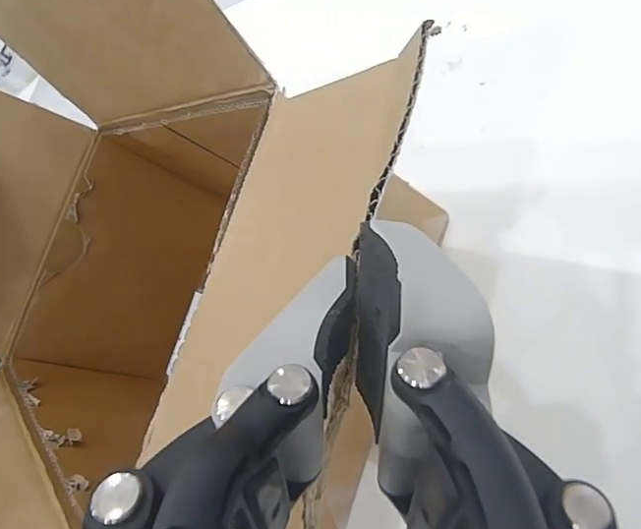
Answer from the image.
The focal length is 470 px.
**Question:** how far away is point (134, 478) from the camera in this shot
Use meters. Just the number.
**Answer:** 0.07

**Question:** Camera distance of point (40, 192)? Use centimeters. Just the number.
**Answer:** 44

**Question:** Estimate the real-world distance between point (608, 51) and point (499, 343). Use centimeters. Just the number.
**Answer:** 19

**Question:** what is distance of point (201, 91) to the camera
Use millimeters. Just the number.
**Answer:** 282

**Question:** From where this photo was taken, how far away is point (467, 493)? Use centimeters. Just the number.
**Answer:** 7

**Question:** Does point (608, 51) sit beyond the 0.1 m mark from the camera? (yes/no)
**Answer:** yes

